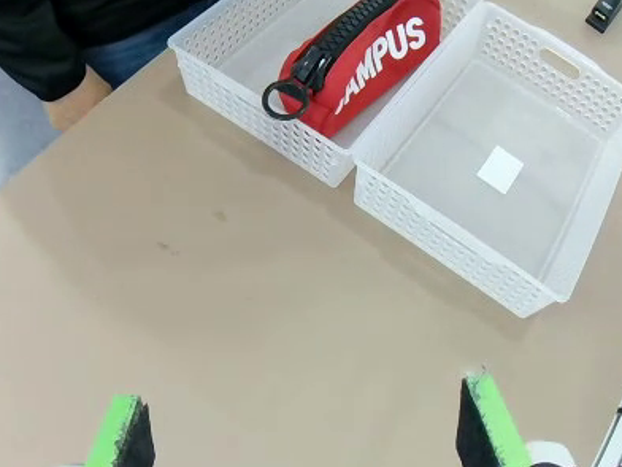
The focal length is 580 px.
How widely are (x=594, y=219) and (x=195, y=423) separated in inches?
15.06

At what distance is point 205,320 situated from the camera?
46.9 cm

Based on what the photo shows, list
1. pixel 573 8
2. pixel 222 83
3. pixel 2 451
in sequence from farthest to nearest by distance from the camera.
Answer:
pixel 573 8 > pixel 222 83 > pixel 2 451

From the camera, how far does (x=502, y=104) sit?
0.613m

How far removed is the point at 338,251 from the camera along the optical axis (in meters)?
0.512

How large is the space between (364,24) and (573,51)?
251 mm

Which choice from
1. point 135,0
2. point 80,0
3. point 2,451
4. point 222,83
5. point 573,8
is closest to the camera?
point 2,451

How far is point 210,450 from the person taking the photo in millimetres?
420

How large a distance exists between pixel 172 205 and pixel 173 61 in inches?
7.30

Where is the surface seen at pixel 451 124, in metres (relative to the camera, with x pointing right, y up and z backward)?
(0.150, 0.114, -0.588)

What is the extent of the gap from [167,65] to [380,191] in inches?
11.18

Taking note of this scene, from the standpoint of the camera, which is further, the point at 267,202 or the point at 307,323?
the point at 267,202

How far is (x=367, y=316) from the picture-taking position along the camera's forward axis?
1.592 feet

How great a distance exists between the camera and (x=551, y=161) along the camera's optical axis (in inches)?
22.92

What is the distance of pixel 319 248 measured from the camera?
0.511 metres

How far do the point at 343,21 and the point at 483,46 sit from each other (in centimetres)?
22.1

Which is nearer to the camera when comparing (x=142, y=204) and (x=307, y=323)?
(x=307, y=323)

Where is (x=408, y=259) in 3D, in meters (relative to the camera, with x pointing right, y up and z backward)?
(0.089, -0.024, -0.515)

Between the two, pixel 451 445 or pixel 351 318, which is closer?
pixel 451 445

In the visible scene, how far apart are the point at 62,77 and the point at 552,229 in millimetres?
538

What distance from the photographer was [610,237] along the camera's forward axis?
55.0 cm

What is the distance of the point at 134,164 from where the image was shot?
0.532m

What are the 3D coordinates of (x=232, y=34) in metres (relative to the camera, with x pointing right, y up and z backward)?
(-0.082, 0.212, -0.581)
